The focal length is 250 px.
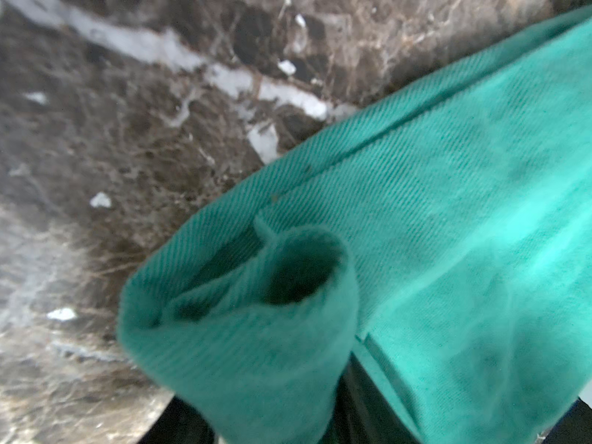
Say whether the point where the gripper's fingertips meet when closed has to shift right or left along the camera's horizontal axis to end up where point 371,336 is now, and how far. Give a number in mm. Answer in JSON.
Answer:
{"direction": "right", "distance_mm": 36}

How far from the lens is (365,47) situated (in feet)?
0.263

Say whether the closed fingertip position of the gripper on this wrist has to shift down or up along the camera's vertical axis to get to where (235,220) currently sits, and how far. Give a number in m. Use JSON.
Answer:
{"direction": "up", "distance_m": 0.049}

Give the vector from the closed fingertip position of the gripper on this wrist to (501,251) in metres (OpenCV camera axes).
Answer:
(0.094, -0.037, 0.017)

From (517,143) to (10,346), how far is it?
175 millimetres

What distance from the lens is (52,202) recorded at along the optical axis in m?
0.057

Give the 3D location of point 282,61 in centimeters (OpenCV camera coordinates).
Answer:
(-0.4, -4.3, 7.0)

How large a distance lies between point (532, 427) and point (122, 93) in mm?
225

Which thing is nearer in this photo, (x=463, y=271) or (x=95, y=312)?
(x=95, y=312)

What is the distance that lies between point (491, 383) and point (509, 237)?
7.0 centimetres

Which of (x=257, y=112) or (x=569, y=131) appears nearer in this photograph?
(x=257, y=112)

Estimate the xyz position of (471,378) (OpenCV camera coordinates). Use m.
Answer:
(0.082, 0.069, 0.125)

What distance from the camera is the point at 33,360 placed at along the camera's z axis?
0.067 m

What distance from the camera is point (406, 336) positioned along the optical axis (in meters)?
0.107

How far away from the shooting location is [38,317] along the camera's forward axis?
0.064 metres

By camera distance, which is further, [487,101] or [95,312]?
[487,101]

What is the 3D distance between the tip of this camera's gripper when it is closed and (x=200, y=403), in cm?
4.2

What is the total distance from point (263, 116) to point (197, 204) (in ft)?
0.104

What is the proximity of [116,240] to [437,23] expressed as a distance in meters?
0.123

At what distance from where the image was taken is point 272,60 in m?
0.069

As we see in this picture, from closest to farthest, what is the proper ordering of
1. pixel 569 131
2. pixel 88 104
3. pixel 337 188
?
pixel 88 104 → pixel 337 188 → pixel 569 131

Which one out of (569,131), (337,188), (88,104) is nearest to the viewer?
(88,104)

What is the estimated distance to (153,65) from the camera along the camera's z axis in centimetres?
5.7

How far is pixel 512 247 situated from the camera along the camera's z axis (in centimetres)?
11.4

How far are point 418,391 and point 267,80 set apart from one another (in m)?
0.133

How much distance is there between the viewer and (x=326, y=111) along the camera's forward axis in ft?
0.268

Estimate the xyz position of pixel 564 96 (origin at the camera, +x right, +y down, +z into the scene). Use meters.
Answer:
(0.101, -0.044, 0.101)
